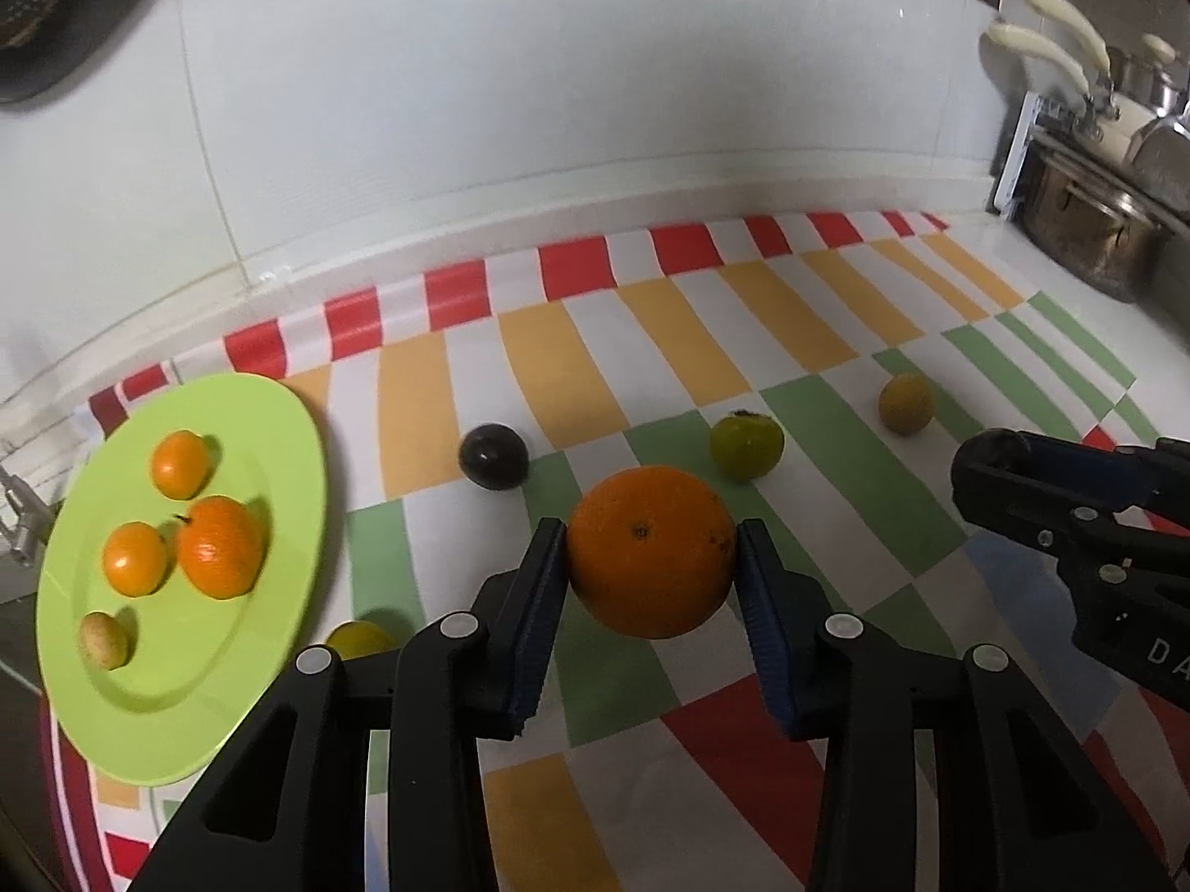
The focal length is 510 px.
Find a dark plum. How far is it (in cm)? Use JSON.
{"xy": [493, 454], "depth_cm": 18.3}
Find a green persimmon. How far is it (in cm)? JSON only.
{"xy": [745, 448], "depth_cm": 19.1}
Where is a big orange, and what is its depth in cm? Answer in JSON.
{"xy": [653, 561], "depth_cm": 10.3}
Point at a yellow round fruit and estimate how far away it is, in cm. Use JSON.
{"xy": [905, 403], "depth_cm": 21.3}
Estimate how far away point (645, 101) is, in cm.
27.5
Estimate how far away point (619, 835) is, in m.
0.11
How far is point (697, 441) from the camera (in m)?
0.22
